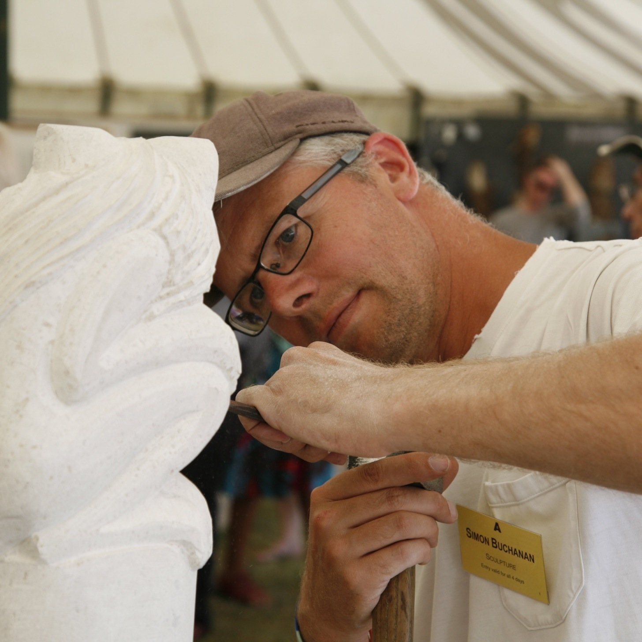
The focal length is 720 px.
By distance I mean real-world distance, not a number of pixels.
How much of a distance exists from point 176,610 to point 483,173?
12.1ft

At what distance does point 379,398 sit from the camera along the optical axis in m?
0.81

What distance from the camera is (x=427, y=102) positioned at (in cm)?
430

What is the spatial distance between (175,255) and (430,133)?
3.53m

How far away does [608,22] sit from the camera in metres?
4.21

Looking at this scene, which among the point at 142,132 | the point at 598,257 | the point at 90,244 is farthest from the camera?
the point at 142,132

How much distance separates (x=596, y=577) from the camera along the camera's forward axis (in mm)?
999

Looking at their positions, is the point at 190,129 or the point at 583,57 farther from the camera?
the point at 583,57

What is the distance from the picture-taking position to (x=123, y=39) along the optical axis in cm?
455

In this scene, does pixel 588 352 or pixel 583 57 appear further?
pixel 583 57

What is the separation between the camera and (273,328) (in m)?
1.52

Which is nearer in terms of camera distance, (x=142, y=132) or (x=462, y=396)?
(x=462, y=396)

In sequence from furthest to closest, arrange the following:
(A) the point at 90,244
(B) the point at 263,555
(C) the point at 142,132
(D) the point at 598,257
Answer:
(C) the point at 142,132, (B) the point at 263,555, (D) the point at 598,257, (A) the point at 90,244

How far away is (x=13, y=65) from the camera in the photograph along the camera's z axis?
421 cm

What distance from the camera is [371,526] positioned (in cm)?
102

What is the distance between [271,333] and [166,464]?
2.54 ft

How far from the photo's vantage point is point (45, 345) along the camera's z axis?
720 mm

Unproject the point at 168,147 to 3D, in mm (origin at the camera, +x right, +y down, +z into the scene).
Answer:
(-191, -217, 899)

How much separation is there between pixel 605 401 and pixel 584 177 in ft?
12.0

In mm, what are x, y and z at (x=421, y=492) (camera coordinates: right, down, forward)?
(140, 238, 996)

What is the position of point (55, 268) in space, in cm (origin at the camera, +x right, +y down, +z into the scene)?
(-27, -5, 74)

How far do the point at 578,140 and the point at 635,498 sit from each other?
3.59 meters

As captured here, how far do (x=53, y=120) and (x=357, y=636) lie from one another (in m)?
3.55
